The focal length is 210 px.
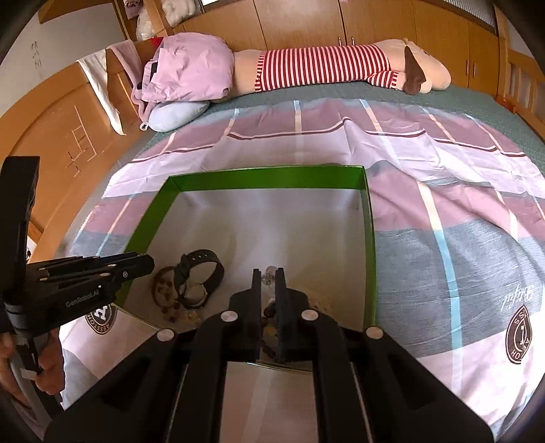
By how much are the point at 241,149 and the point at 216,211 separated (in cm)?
18.0

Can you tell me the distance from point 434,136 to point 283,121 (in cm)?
36.8

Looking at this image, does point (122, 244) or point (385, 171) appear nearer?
point (385, 171)

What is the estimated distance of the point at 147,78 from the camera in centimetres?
51.9

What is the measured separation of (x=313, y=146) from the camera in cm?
38.2

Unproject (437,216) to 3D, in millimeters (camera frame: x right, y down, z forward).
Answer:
(220, -8, 208)

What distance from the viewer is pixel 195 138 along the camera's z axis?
536 mm

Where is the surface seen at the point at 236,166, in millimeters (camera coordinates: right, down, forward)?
(-62, -110, 396)

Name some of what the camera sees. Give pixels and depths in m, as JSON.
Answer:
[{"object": "long plush toy", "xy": [340, 66], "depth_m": 0.583}, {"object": "black watch", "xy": [199, 272], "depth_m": 0.259}]

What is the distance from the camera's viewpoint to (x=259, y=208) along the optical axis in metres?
0.298

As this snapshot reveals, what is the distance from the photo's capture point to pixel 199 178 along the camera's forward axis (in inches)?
11.01

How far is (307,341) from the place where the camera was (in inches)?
2.69

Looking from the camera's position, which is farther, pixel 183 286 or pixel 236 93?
pixel 236 93

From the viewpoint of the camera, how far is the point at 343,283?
0.209 metres

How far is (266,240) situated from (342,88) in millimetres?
661

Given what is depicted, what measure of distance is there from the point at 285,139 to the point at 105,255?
452 millimetres

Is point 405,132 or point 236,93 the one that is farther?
point 236,93

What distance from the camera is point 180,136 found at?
56.9cm
